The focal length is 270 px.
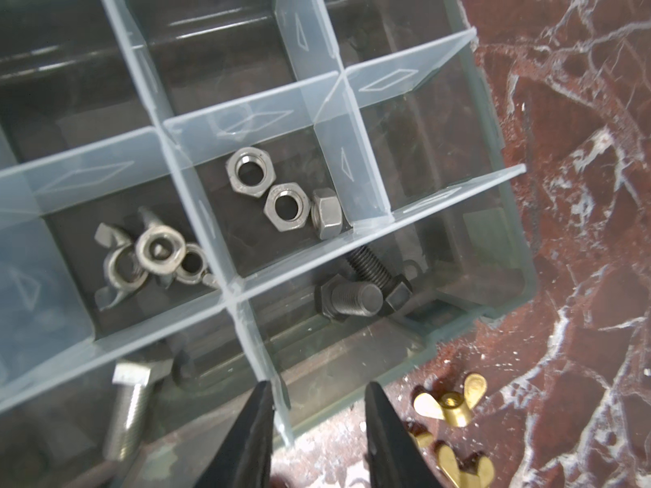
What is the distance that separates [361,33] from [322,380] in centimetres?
19.7

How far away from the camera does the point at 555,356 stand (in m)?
0.221

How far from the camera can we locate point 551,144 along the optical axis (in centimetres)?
21.8

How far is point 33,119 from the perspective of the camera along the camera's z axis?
0.428ft

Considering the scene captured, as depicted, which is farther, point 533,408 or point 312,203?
point 533,408

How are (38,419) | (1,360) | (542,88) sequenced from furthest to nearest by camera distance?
(542,88) → (38,419) → (1,360)

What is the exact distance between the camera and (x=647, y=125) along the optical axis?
0.809ft

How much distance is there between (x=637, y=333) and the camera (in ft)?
0.806

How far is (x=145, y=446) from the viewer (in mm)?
145

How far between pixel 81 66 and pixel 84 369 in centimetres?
13.6

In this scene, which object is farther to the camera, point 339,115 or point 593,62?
point 593,62

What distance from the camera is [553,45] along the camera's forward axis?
0.711 feet

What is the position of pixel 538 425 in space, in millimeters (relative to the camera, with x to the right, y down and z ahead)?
(168, 134, 217)

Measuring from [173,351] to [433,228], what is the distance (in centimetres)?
17.4

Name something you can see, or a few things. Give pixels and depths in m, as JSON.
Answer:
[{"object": "silver screw", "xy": [130, 406], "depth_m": 0.128}]

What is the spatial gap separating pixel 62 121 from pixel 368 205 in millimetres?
155

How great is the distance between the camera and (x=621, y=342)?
240mm

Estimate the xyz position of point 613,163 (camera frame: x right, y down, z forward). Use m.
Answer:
(0.247, -0.064, 0.236)
